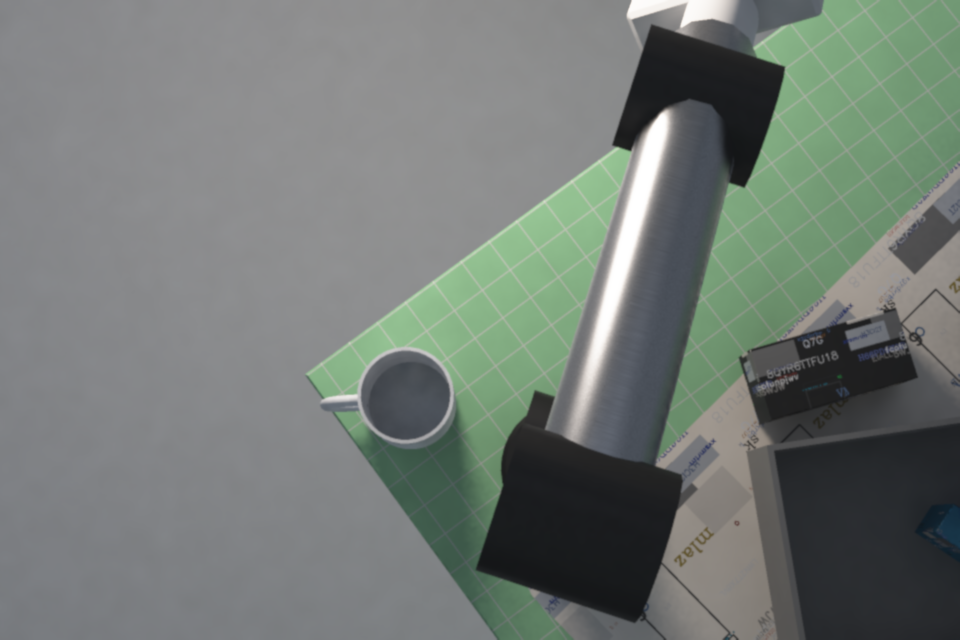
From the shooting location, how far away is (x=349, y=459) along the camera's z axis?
2560mm

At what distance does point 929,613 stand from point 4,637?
4.741 ft

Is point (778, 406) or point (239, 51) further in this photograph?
point (239, 51)

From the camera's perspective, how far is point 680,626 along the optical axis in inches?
63.24

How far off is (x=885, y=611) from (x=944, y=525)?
0.381ft

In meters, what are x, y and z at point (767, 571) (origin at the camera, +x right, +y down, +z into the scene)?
(0.261, 0.229, 1.605)

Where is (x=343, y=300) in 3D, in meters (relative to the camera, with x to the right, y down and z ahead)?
(-0.200, -0.029, 2.587)

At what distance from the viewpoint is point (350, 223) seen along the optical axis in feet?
8.533

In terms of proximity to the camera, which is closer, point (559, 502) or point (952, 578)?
point (559, 502)

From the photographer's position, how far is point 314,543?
254.5 cm

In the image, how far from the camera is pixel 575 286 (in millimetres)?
1645

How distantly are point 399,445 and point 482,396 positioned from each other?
10.3 centimetres

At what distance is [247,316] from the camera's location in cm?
258.5

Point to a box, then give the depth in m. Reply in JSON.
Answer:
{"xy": [827, 366], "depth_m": 1.560}

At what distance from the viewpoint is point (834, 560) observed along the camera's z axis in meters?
1.610

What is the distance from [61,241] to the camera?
2600mm

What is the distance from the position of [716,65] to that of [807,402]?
436 millimetres

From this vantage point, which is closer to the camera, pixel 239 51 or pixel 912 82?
pixel 912 82
